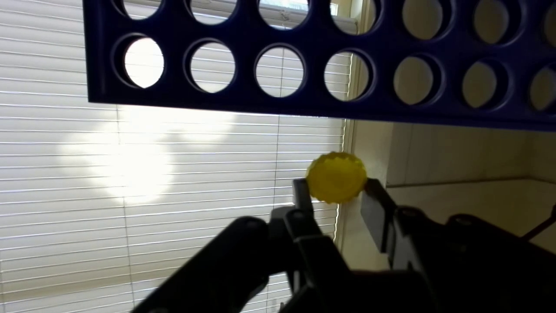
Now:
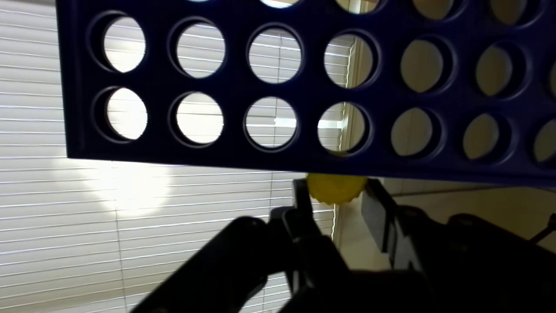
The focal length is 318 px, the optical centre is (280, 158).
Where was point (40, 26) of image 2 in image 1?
[50, 14]
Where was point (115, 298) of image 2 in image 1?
[122, 284]
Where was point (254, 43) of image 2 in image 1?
hidden
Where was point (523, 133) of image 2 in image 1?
[519, 78]
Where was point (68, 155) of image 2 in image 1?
[89, 100]
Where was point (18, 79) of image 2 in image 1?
[29, 66]
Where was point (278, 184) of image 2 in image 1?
[282, 173]
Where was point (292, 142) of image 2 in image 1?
[300, 89]
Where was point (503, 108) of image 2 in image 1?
[499, 54]
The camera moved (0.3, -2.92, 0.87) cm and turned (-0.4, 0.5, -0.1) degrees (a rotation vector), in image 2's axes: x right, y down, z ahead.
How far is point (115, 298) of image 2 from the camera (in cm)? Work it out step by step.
Same point in image 1: (122, 284)
Lens distortion: small
With the camera's turn undone = (122, 284) rotated by (0.4, -0.5, 0.1) degrees = (119, 282)
Parallax in y = 282 − 298 = -16 px
Pixels from centre = 282 − 158 = 124 px
Depth = (focal length × move down − pixels from centre × move ahead) ÷ parallax = (318 × (-2.92) − 124 × 0.87) ÷ (-16) = (-928.56 − 107.88) ÷ (-16) = -1036.44 ÷ (-16) = 64.8 cm
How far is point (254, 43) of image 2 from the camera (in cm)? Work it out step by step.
Same point in image 1: hidden, so can't triangulate
Depth by eye ≈ 64.8 cm
